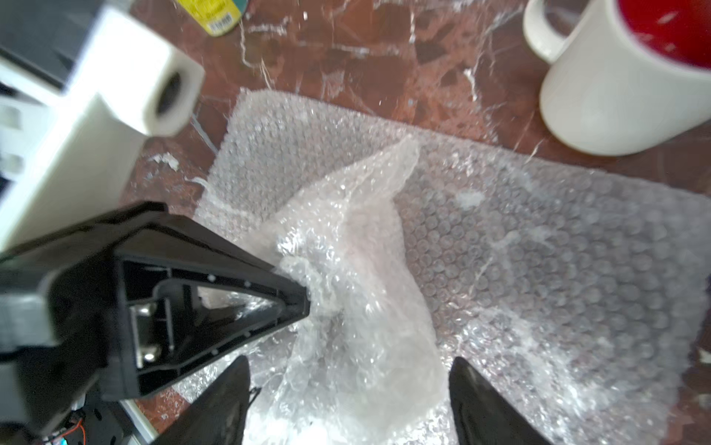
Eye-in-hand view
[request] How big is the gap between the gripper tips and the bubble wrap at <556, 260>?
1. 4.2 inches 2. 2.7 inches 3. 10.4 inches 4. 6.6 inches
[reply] 4
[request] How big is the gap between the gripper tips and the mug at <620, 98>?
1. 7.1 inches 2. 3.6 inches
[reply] 1
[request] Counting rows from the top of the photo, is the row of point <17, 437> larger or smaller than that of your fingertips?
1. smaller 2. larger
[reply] 2
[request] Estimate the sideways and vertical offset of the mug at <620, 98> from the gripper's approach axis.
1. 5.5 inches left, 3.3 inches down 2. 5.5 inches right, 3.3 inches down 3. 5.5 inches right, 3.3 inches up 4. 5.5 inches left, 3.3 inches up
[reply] 3
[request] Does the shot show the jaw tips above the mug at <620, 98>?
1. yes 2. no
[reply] 2
